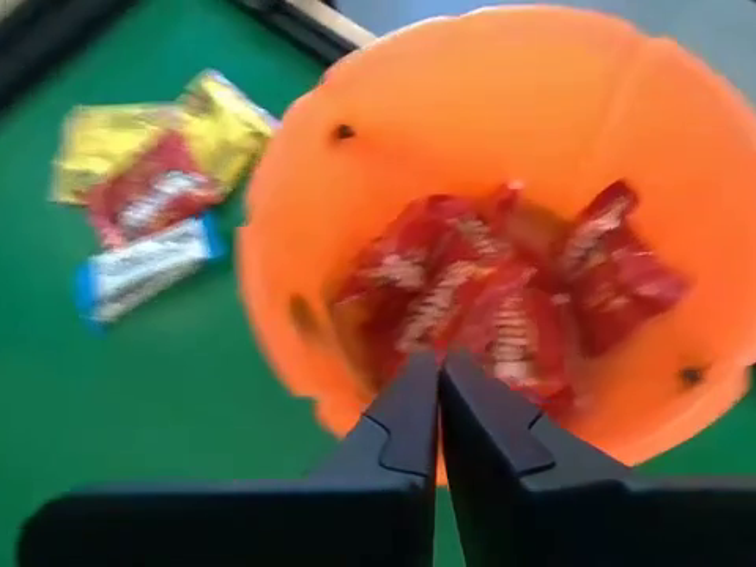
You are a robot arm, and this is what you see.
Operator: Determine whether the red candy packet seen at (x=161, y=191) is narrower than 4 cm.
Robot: Nope
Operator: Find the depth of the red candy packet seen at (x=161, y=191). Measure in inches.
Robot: 13.2
